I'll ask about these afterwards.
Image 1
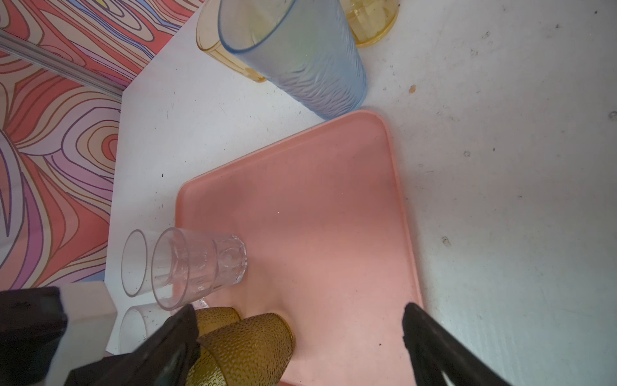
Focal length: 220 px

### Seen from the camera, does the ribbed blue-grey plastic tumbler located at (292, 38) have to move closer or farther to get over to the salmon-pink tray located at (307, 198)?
Farther.

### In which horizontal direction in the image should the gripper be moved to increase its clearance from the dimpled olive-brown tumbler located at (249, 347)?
Right.

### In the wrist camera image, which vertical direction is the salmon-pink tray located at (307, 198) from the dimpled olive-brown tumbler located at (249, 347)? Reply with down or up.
Up.

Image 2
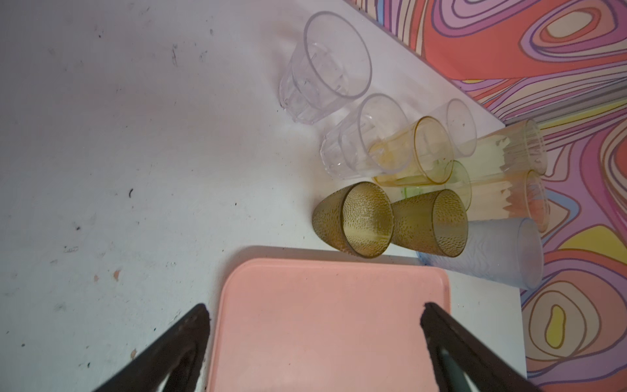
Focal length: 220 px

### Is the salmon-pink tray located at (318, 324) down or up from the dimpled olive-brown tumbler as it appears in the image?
Down.

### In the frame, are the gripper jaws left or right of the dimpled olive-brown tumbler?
Left.

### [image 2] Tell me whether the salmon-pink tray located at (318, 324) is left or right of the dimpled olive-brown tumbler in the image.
Left.

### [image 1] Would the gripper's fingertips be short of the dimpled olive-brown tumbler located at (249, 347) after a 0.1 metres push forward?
No.

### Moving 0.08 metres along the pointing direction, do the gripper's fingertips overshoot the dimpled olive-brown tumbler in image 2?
No.

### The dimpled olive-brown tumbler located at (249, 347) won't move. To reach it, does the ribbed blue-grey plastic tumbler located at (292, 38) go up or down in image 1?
Down.

